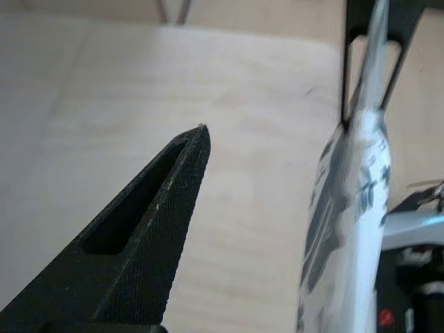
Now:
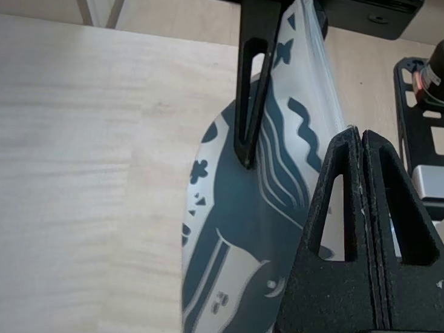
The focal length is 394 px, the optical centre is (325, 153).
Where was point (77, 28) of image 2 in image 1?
[156, 28]
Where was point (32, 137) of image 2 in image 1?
[122, 127]
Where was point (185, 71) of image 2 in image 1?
[250, 64]
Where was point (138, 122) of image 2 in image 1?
[209, 112]
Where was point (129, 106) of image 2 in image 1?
[201, 98]
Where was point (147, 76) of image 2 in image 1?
[216, 70]
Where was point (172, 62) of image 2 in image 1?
[238, 56]
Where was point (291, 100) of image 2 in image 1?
moved
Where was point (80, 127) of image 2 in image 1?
[160, 117]
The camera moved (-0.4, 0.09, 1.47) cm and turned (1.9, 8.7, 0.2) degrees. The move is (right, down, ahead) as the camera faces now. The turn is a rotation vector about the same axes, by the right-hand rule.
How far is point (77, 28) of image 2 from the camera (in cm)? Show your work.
Same point in image 1: (156, 28)
Lens distortion: small
Corrected for the turn = (156, 28) rotated by (-1.9, -8.7, -0.2) degrees = (81, 33)
Parallax in y = 33 − 28 = 5 px, too small to triangulate
Estimated depth ≈ 36.1 cm
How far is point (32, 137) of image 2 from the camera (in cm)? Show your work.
Same point in image 1: (122, 127)
Lens distortion: small
Corrected for the turn = (122, 127) rotated by (-1.9, -8.7, -0.2) degrees = (40, 139)
Parallax in x = 40 − 32 = 8 px, too small to triangulate
Estimated depth ≈ 29.7 cm
